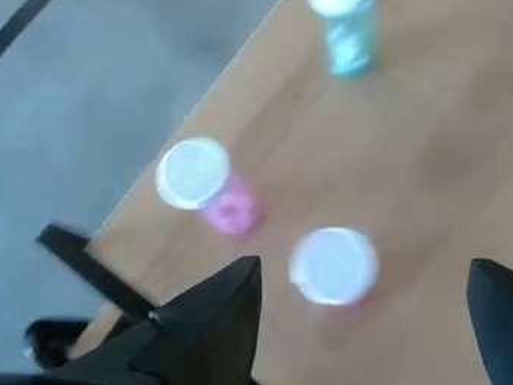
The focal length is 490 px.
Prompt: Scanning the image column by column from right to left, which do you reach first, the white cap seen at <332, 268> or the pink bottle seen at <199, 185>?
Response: the white cap

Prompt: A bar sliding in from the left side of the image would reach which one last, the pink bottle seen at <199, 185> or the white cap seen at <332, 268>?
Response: the white cap

